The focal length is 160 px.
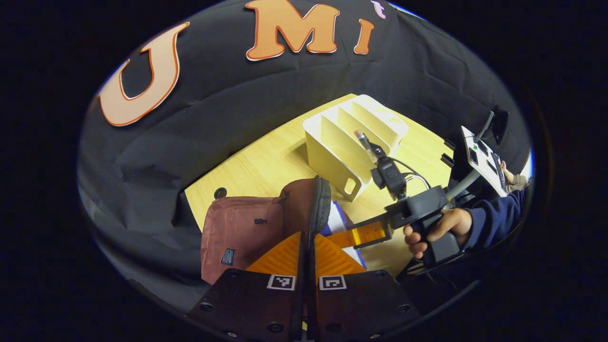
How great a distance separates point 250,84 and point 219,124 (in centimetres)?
18.2

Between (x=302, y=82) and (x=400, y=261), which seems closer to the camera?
(x=400, y=261)

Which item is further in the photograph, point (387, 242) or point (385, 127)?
point (385, 127)

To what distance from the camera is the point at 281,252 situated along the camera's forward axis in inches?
3.96

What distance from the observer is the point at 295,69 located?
438 mm

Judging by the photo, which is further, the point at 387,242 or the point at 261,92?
the point at 261,92

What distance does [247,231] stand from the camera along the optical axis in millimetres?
334

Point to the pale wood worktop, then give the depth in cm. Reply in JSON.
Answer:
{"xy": [266, 166], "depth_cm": 57.1}

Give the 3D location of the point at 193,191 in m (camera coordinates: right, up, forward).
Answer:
(-0.452, -0.087, 0.505)

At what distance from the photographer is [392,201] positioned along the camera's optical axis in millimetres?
449

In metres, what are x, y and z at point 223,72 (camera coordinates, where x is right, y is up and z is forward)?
(-0.219, 0.313, 0.284)

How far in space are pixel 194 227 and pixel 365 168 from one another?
2.103ft

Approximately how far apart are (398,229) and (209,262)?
1.809 feet

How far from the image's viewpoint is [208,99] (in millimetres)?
326

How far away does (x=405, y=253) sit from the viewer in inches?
13.15

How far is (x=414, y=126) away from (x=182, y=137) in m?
1.027

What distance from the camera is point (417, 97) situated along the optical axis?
774 millimetres

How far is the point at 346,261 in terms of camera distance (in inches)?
3.37
